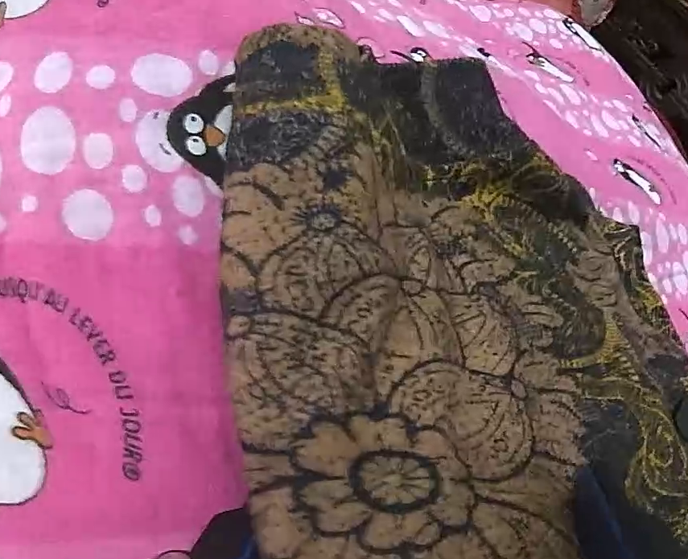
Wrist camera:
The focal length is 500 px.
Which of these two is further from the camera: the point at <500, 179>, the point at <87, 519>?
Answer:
the point at <500, 179>
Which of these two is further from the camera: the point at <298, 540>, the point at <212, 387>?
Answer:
the point at <212, 387>
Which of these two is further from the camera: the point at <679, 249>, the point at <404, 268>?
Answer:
the point at <679, 249>
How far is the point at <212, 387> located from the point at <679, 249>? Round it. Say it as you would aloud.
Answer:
thirty-three centimetres
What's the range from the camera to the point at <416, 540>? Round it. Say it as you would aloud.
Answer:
eight centimetres
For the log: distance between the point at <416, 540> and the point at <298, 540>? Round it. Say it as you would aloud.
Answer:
two centimetres
